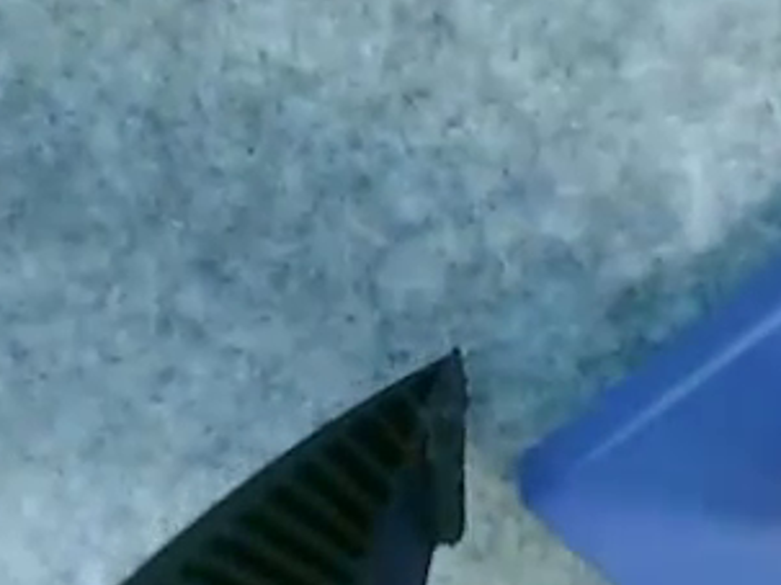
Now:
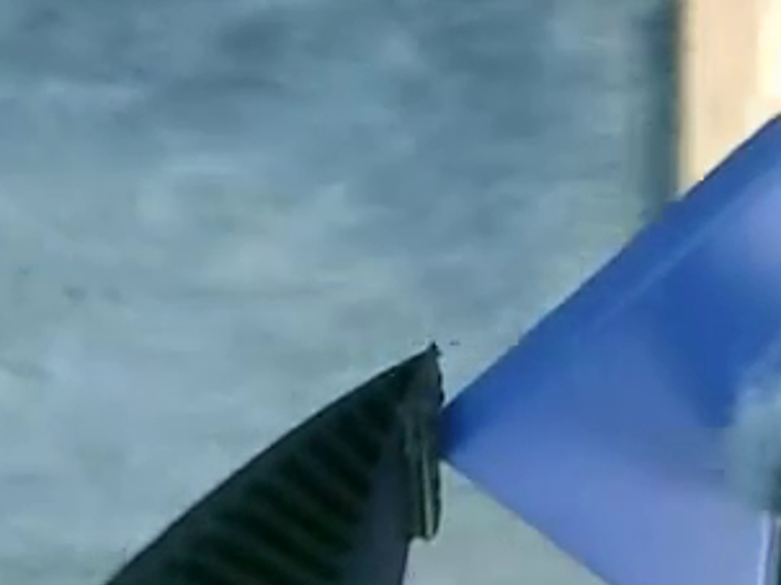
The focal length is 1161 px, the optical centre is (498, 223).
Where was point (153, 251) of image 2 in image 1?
[568, 578]
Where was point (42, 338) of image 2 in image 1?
out of view
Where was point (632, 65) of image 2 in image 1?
out of view
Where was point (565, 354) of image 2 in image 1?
moved
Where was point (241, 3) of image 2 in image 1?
[587, 279]
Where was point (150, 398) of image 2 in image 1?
out of view
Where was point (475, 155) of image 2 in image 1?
out of view
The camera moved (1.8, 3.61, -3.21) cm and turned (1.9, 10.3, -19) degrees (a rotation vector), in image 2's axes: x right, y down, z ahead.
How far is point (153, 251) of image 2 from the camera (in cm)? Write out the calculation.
Same point in image 1: (568, 578)
Lens distortion: small
With the camera's turn undone = (568, 578) rotated by (-1.9, -10.3, 19) degrees = (232, 594)
Disparity in y = 594 − 251 = 343 px
Pixels from centre = 594 − 223 = 371 px
Depth = (focal length × move down − pixels from centre × move ahead) / disparity = (1161 × 3.61 − 371 × (-3.21)) / 343 = (4191.21 − (-1190.91)) / 343 = 5382.12 / 343 = 15.7 cm
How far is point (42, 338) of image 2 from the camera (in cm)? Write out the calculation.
Same point in image 1: out of view, so can't triangulate
Estimated depth ≈ 16.2 cm
